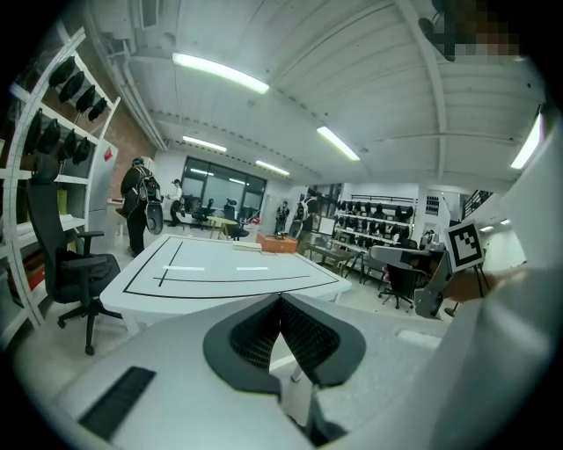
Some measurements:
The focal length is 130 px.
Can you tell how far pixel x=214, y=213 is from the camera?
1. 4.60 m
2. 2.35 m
1.
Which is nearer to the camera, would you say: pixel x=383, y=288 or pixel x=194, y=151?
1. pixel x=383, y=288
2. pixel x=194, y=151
1.
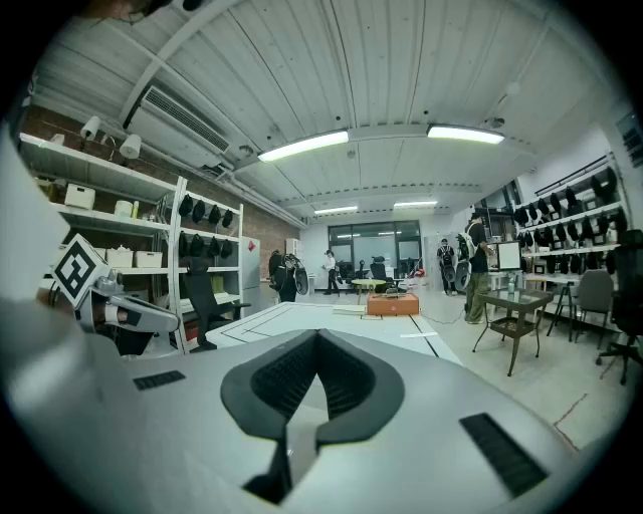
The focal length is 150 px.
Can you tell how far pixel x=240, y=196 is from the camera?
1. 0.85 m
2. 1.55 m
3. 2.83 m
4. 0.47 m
3.
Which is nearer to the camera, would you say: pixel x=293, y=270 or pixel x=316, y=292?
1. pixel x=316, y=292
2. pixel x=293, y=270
2.
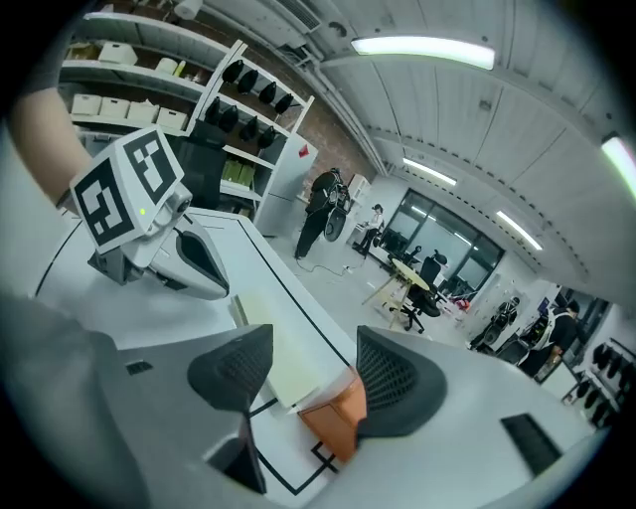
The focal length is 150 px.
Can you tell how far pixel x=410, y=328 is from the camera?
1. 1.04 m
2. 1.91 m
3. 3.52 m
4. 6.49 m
2.
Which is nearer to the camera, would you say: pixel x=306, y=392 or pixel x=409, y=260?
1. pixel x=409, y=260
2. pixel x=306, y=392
2.
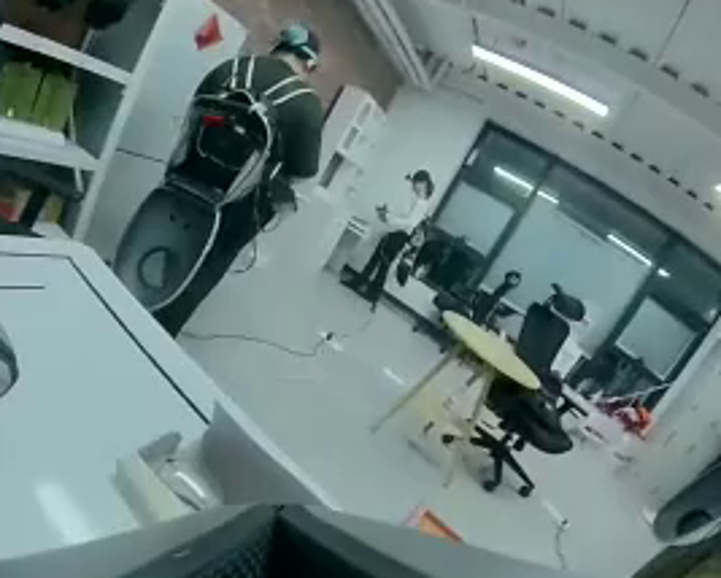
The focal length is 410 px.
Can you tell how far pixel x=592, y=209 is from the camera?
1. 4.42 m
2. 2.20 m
1.
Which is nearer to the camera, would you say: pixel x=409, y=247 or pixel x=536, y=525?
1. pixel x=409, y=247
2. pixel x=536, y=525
2.
